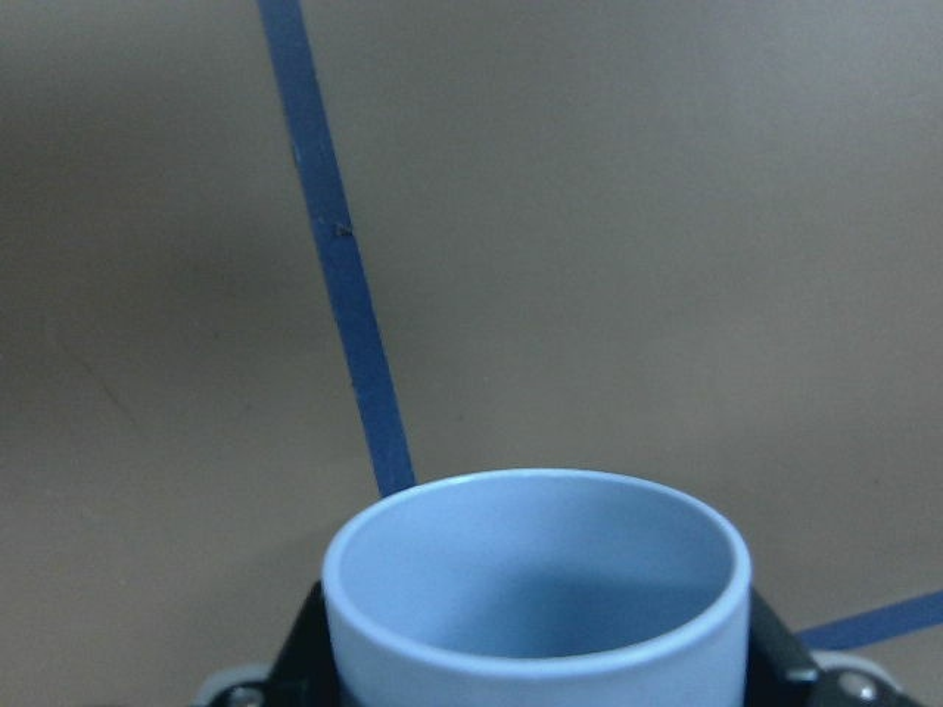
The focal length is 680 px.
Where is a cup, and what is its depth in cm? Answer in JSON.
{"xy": [516, 588], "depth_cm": 15.5}
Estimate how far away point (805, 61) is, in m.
0.185
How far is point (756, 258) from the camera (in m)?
0.186
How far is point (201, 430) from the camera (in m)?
0.172
